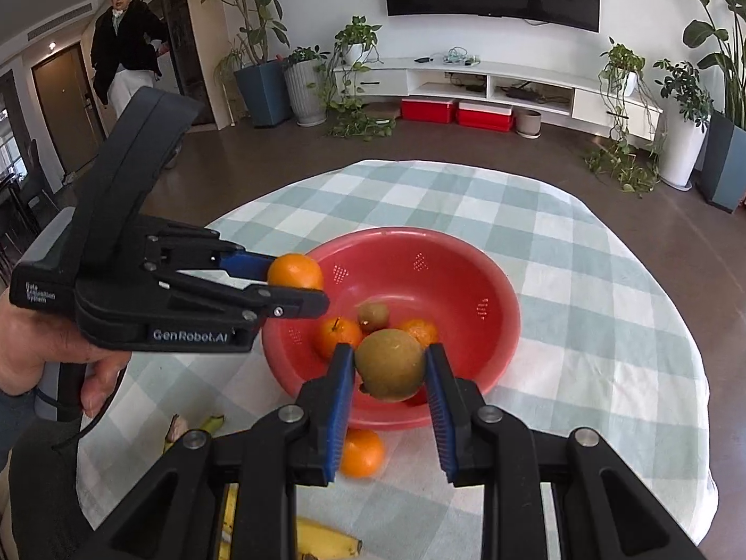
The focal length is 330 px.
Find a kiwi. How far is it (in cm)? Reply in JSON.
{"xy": [388, 358], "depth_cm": 11.5}
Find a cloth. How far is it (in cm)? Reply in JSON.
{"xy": [606, 356], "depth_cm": 24.4}
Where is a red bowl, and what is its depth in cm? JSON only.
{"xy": [427, 274], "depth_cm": 31.3}
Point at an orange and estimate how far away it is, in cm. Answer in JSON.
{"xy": [290, 269], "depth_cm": 19.4}
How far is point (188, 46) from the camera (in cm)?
203.7
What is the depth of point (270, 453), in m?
0.064
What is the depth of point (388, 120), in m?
1.949
